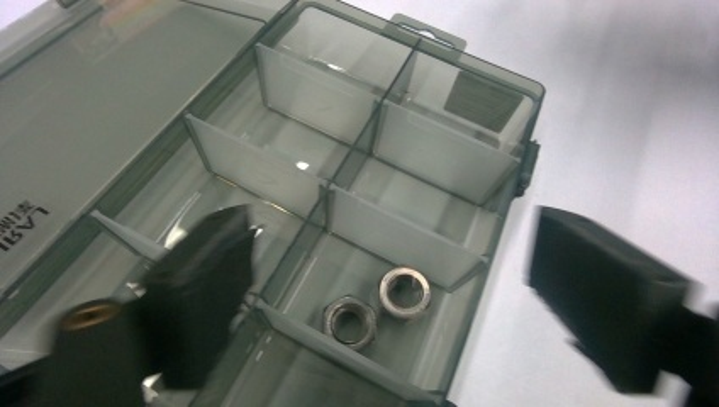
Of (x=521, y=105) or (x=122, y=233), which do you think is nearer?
(x=122, y=233)

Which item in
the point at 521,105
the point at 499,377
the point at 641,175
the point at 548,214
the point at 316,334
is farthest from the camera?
the point at 641,175

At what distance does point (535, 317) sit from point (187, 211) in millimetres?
165

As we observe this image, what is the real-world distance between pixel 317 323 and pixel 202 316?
0.300 feet

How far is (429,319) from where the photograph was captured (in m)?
0.159

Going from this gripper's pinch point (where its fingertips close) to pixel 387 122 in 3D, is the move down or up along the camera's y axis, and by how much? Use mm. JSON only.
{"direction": "up", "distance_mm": 44}

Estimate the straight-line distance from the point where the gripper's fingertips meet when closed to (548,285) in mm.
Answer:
46

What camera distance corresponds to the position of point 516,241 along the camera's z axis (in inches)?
7.13

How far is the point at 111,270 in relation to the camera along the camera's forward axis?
15.3cm

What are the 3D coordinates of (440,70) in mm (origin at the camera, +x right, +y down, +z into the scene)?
(41, -68, 188)

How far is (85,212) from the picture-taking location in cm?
12.2

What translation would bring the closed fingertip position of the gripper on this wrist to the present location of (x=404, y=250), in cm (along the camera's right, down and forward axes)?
(0.9, 1.1, 3.7)

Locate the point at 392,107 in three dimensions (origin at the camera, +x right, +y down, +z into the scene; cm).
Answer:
(1.4, -4.1, 15.8)

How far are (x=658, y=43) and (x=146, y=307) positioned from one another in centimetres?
35.2

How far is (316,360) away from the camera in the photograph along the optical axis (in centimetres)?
14.6

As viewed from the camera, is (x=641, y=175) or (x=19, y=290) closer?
(x=19, y=290)

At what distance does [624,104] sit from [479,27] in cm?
10.7

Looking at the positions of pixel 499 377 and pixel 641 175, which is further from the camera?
pixel 641 175

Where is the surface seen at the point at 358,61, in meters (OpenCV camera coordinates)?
(-0.001, -0.081, 0.210)

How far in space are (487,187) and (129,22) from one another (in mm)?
226

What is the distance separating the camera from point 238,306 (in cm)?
8.2

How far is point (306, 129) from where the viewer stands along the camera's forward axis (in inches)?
7.78

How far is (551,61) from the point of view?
24.5cm

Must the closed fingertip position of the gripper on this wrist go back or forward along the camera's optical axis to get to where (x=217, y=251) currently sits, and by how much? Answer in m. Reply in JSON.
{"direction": "back", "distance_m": 0.039}

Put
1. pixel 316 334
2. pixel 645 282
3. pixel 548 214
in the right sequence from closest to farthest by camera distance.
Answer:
pixel 645 282
pixel 548 214
pixel 316 334

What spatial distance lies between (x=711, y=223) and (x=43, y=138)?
0.349 m

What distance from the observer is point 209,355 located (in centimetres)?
7.0
